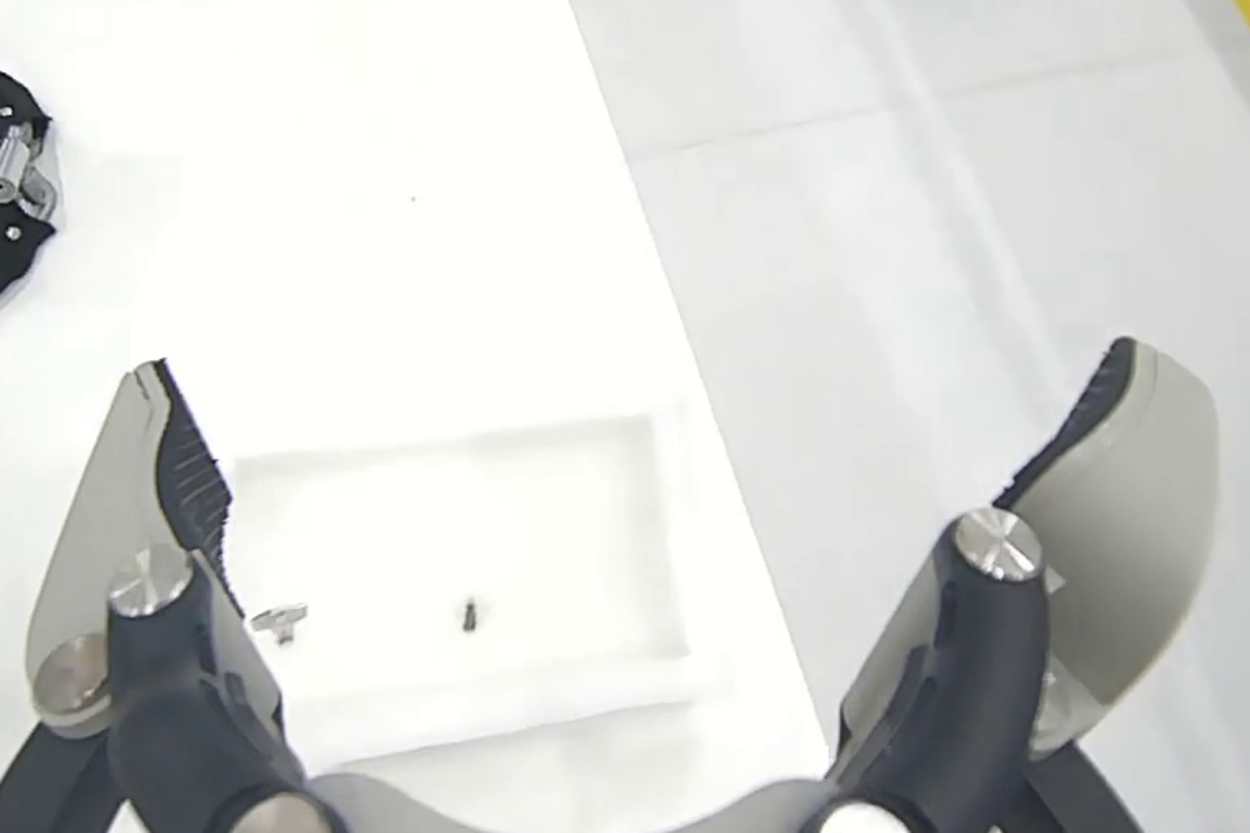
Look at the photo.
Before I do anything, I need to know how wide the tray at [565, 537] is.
I'd put it at 19.0 cm.

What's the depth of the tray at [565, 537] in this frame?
That's 42.0 cm.

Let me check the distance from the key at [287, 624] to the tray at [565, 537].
Somewhere around 14.4 cm.

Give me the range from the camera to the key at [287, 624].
About 39.1 cm from the camera.

